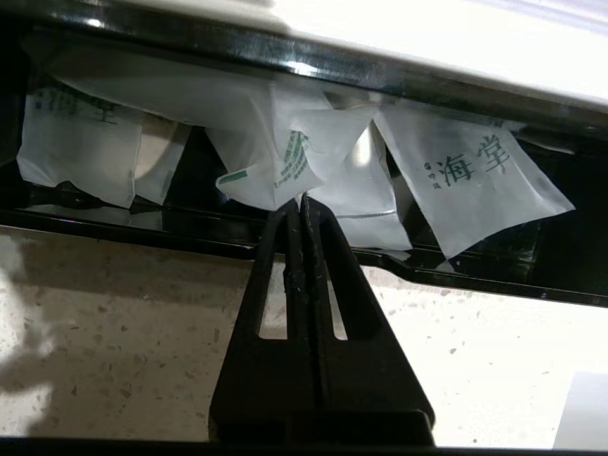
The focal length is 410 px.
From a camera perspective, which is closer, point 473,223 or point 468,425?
point 473,223

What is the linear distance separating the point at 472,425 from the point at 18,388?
0.656ft

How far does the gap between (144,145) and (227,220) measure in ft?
0.130

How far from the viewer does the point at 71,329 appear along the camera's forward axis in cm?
15.6

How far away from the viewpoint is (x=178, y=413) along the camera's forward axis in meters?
0.171

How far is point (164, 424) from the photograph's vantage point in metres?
0.170

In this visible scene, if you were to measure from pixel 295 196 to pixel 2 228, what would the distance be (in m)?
0.111

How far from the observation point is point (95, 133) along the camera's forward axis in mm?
134

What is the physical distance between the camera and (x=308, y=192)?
0.481 ft

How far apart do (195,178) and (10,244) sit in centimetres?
7.5

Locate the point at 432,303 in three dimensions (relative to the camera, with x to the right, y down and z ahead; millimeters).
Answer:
(55, 32, 184)

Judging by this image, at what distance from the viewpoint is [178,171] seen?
146 millimetres

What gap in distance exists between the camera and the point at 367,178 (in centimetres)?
14.5

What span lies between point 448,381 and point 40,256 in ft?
0.593

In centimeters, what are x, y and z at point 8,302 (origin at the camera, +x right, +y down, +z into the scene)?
(-11.4, 2.9, 14.9)

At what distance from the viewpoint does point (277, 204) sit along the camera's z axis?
0.134 meters

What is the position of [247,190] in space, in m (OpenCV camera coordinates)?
(-0.019, -0.012, 0.133)

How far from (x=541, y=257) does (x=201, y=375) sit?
0.150 meters

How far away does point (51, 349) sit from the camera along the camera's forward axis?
6.10 inches

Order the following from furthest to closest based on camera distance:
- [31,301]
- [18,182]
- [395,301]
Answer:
[395,301], [31,301], [18,182]

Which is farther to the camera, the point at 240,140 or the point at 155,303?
the point at 155,303

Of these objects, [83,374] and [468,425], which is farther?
[468,425]

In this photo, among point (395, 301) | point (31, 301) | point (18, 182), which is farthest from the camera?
point (395, 301)
